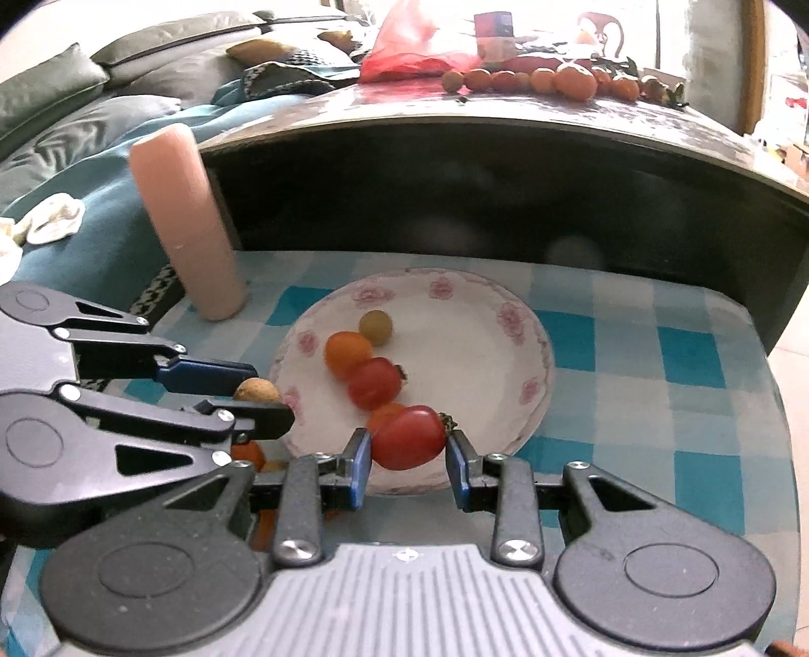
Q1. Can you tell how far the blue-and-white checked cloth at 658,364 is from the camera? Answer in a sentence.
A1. That's 231 mm.

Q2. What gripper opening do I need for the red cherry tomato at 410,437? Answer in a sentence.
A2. That'd be about 29 mm.

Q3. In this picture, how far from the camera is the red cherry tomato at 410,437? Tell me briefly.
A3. Roughly 134 mm.

